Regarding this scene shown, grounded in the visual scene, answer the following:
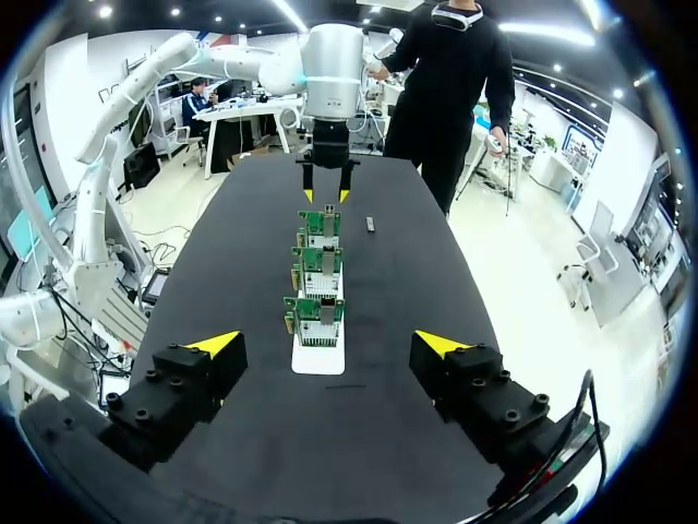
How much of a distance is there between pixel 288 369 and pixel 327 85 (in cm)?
45.7

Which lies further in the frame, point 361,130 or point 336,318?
point 361,130

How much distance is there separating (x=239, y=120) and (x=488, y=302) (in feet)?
9.231

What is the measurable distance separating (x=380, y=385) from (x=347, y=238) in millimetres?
317

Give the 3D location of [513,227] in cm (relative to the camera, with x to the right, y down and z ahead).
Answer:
(185.7, -29.5, 190.0)

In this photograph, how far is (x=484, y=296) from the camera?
1.336 metres

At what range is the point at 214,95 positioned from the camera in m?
2.363

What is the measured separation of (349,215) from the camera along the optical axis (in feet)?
1.872

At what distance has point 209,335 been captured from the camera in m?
0.341

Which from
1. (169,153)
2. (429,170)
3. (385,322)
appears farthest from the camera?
(169,153)

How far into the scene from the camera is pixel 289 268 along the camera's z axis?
17.80 inches

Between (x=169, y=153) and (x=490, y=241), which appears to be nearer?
(x=490, y=241)

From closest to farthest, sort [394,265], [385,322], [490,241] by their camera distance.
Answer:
[385,322] < [394,265] < [490,241]

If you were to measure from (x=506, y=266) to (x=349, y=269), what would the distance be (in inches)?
68.66

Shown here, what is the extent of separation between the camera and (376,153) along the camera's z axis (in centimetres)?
253.0

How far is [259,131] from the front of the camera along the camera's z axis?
2.363 metres

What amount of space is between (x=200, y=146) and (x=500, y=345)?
12.428 ft

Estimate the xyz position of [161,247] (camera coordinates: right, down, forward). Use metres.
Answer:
(-1.453, -0.069, 1.519)

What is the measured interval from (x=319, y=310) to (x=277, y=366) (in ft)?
0.490

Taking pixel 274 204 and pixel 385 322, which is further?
pixel 274 204

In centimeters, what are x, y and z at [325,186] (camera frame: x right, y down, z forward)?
(-3.3, -20.5, 66.0)

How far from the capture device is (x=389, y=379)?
306 millimetres

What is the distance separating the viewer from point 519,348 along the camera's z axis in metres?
1.051
